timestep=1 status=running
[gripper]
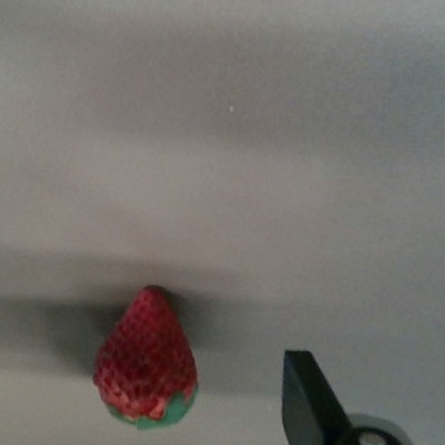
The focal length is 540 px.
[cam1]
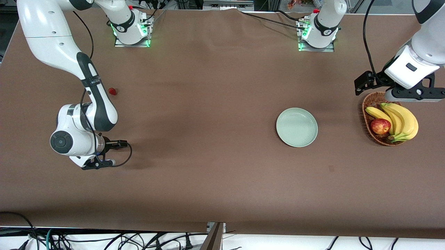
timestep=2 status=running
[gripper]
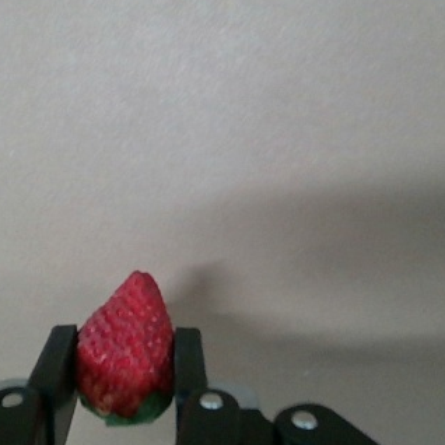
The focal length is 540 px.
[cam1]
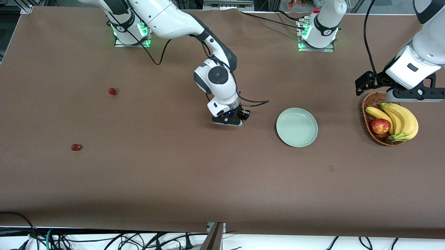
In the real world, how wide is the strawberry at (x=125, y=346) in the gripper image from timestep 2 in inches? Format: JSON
{"value_in": 1.0}

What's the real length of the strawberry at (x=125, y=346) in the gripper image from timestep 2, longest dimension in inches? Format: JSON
{"value_in": 1.5}

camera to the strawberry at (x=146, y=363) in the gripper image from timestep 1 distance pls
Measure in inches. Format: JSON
{"value_in": 6.1}

